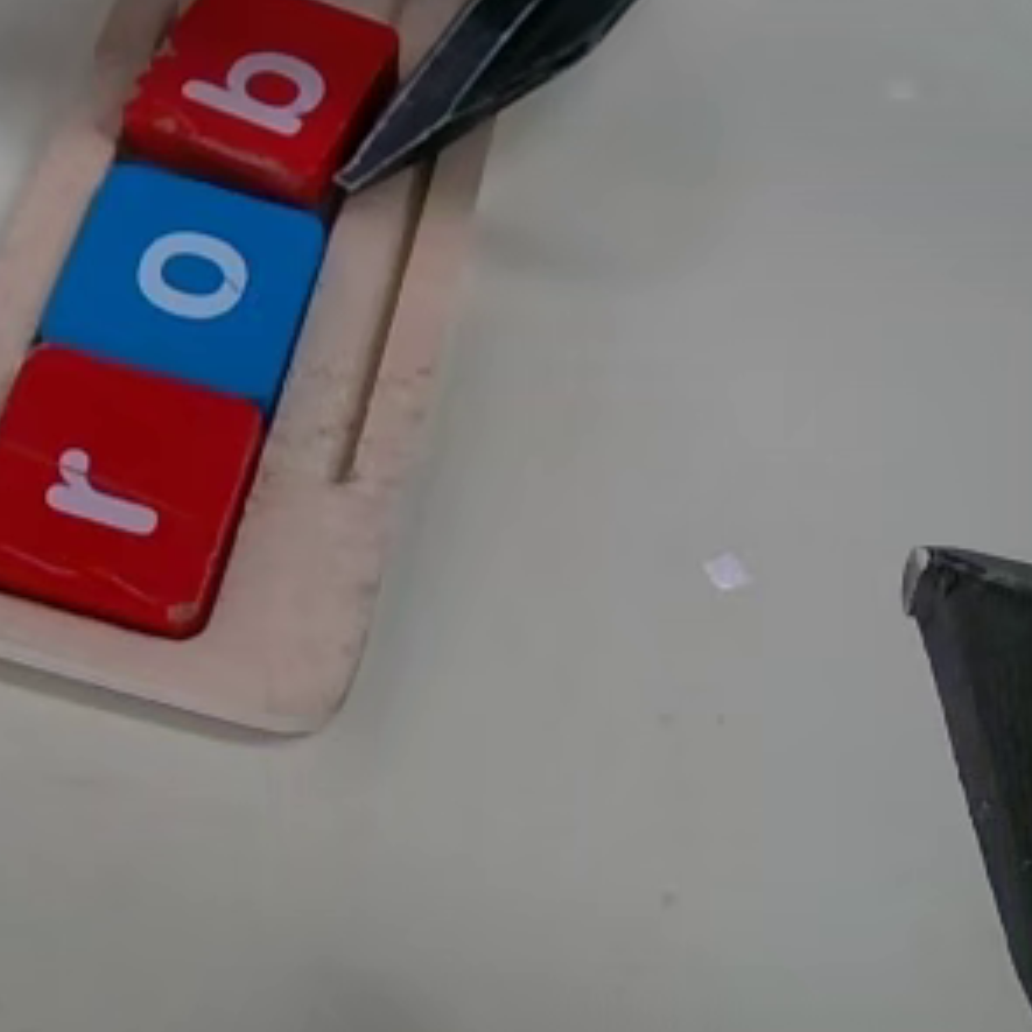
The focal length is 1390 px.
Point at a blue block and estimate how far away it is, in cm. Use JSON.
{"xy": [187, 281], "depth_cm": 18.5}
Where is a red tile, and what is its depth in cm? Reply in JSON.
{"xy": [117, 470], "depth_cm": 17.1}
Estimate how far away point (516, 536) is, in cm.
17.6
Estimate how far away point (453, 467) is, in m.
0.179
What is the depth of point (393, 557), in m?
0.173
